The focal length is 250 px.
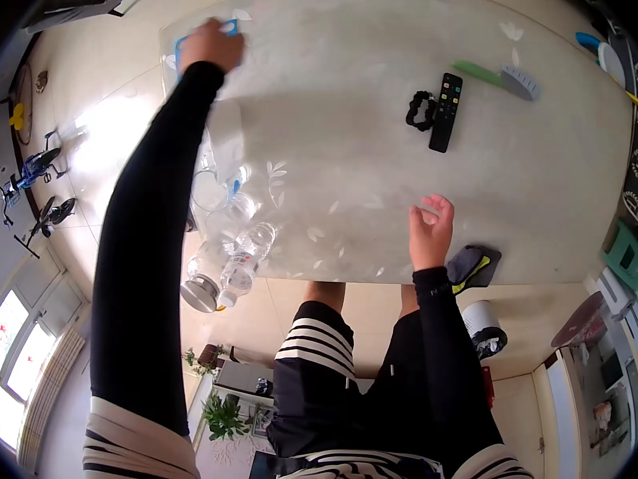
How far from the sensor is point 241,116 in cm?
42.4

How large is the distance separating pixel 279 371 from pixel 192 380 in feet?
5.733

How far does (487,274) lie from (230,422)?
5.690ft

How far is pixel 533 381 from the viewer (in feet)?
4.472

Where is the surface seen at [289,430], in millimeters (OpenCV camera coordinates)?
(-62, 395, 392)

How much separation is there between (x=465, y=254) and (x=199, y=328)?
2084 mm

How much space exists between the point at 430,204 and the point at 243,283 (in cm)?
38.9

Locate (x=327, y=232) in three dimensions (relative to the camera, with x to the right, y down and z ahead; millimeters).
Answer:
(19, -15, 554)

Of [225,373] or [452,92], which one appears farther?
[225,373]

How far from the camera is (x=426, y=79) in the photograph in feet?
1.091

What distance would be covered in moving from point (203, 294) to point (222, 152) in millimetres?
273

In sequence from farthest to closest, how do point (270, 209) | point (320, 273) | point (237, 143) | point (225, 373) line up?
1. point (225, 373)
2. point (320, 273)
3. point (270, 209)
4. point (237, 143)

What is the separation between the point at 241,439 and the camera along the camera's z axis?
52.13 inches

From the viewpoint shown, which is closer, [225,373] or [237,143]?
[237,143]

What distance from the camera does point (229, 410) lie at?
1.287 metres

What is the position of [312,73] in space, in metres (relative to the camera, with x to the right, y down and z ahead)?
(-0.012, -0.298, 0.367)

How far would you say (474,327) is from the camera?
0.985 m

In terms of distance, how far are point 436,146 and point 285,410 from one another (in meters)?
0.607

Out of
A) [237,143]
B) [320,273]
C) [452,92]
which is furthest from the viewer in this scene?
[320,273]

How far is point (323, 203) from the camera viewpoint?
0.517m

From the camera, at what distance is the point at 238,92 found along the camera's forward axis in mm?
397

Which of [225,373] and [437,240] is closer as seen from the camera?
[437,240]

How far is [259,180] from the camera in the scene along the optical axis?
50.2 cm
